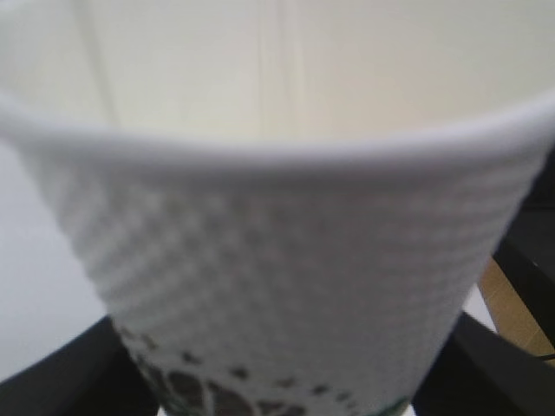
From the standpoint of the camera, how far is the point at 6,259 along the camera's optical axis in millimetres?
343

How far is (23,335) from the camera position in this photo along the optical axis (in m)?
0.283

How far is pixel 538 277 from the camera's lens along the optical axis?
0.319 meters

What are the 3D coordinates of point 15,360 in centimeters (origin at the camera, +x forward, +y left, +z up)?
(26.8, 16.4, -10.4)

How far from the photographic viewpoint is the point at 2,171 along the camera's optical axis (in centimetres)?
45.0

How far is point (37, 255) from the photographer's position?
1.132ft

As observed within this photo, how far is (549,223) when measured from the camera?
1.196 feet

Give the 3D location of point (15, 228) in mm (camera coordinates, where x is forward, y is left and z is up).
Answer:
(375, 229, -30)

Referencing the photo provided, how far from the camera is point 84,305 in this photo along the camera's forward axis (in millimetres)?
302

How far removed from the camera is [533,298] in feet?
1.038

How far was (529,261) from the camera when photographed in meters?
0.328

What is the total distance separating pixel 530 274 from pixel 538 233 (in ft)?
0.157

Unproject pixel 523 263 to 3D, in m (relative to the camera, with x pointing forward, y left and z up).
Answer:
(0.329, -0.187, -0.053)
